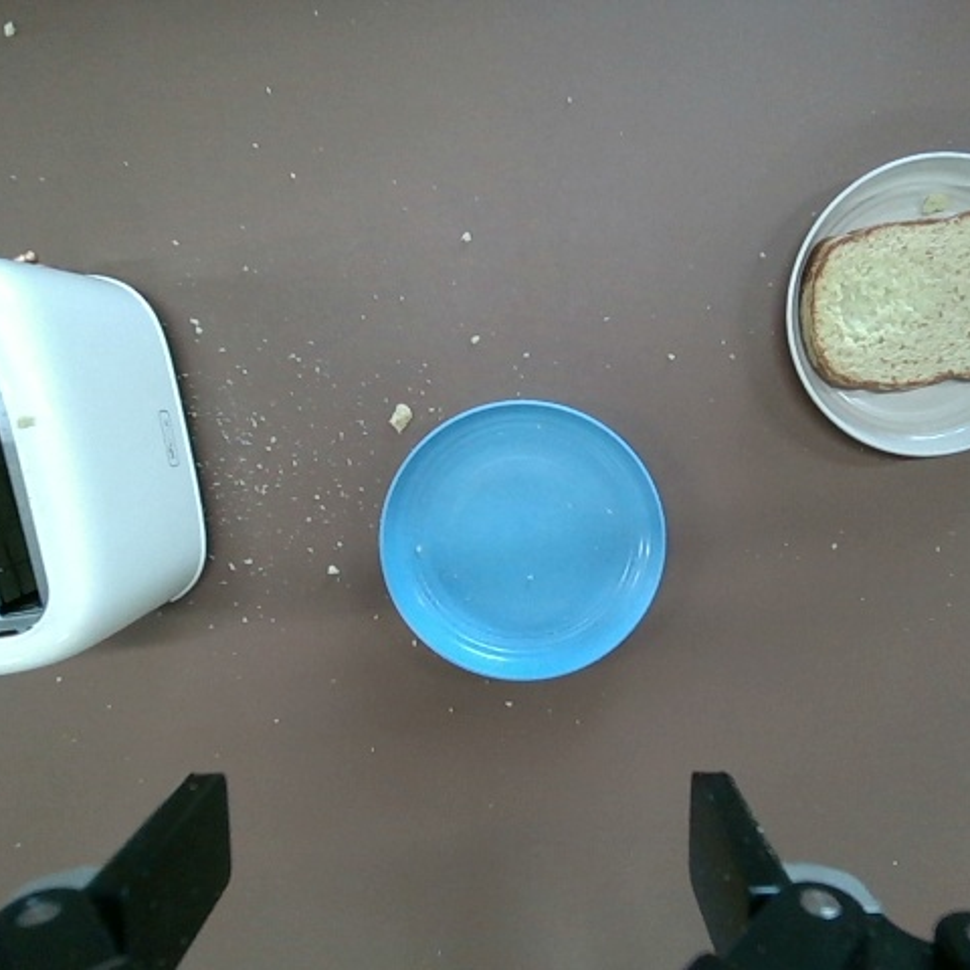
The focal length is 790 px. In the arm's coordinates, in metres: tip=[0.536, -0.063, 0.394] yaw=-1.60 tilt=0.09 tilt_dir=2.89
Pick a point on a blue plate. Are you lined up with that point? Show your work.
Blue plate: pixel (520, 524)
Where the gripper would land: (508, 484)
Gap right in the image ≈ 0.008 m
Gap up in the image ≈ -0.029 m
Image right, in the arm's axes = (cos(yaw), sin(yaw)) = (cos(-1.60), sin(-1.60)) = (-0.029, -1.000)
Image up, in the arm's axes = (-sin(yaw), cos(yaw)) = (1.000, -0.029)
Move = gap right × image right + gap up × image up = 0.008 × (-0.029, -1.000) + (-0.029) × (1.000, -0.029) = (-0.029, -0.007) m
Target = tip + move = (0.536, -0.063) + (-0.029, -0.007) = (0.507, -0.070) m
Distance to move = √((-0.029)² + (-0.007)²) = 0.030 m
Lined up (within 0.02 m)? 0.030 ≥ 0.02, so no
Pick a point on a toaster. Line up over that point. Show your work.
Toaster: pixel (31, 374)
Where the gripper would land: (508, 484)
Gap right in the image ≈ -0.236 m
Gap up in the image ≈ 0.085 m
Image right, in the arm's axes = (cos(yaw), sin(yaw)) = (cos(-1.60), sin(-1.60)) = (-0.029, -1.000)
Image up, in the arm's axes = (-sin(yaw), cos(yaw)) = (1.000, -0.029)
Move = gap right × image right + gap up × image up = -0.236 × (-0.029, -1.000) + 0.085 × (1.000, -0.029) = (0.092, 0.234) m
Target = tip + move = (0.536, -0.063) + (0.092, 0.234) = (0.628, 0.171) m
Distance to move = √(0.092² + 0.234²) = 0.251 m
Lined up before the move (within 0.02 m)? 0.251 ≥ 0.02, so no
